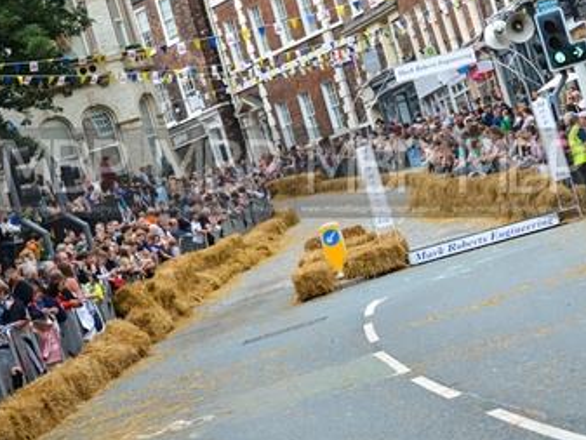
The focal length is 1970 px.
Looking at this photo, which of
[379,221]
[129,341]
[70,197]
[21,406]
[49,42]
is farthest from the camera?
[70,197]

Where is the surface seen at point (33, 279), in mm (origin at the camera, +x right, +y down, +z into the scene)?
(-3690, 841, 28242)

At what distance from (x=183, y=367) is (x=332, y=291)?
9.21m

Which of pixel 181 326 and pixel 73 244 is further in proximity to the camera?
pixel 73 244

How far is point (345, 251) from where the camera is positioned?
33795 millimetres

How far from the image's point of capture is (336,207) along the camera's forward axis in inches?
2731

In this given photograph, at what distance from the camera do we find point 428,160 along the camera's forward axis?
54620 millimetres

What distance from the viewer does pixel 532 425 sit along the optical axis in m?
11.6

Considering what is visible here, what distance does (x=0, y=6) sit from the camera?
167ft

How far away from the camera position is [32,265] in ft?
92.7

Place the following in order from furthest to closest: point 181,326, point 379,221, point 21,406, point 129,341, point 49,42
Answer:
point 49,42 > point 379,221 > point 181,326 > point 129,341 > point 21,406

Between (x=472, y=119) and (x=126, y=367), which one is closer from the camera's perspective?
(x=126, y=367)

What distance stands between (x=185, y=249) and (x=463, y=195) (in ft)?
43.2

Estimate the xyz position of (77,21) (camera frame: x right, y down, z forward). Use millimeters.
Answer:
(-6062, -5579, 55508)

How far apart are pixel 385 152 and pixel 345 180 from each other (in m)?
9.66

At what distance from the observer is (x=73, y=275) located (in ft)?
102

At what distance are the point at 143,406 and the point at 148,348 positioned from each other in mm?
9054

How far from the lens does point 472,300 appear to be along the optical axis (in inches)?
876

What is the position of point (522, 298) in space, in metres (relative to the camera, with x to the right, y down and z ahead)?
(2.41, 0.82, 20.62)

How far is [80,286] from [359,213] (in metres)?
31.6

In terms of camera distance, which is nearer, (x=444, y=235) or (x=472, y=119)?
(x=444, y=235)

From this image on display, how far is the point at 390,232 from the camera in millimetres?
35474

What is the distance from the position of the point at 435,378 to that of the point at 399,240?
19.1m
